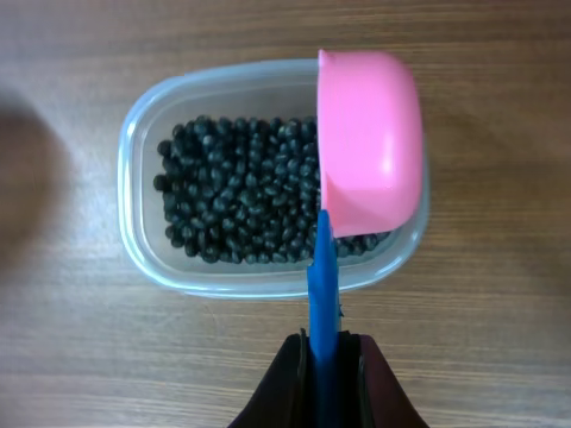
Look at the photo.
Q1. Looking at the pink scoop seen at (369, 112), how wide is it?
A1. 3.5 cm.

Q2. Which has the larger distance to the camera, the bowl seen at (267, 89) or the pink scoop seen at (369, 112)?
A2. The bowl.

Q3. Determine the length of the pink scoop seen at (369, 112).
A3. 6.6 cm.

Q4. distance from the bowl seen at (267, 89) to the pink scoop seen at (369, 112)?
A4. 10.2 cm.

